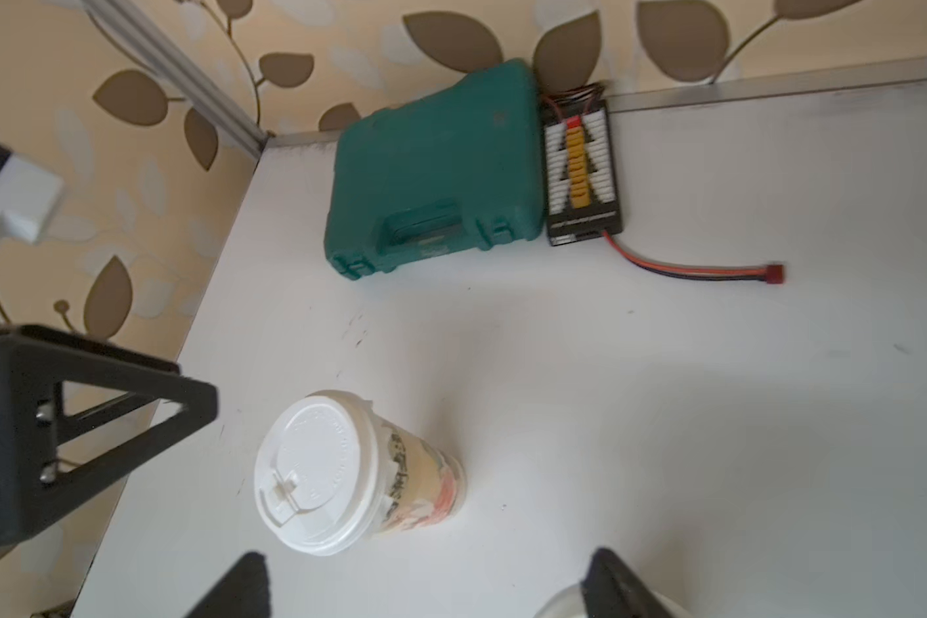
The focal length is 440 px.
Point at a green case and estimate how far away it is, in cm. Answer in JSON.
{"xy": [438, 189], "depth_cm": 46.4}
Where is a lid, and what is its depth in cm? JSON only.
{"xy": [315, 473], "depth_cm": 27.0}
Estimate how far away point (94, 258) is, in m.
0.613
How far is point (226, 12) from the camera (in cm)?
55.9
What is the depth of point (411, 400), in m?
0.453
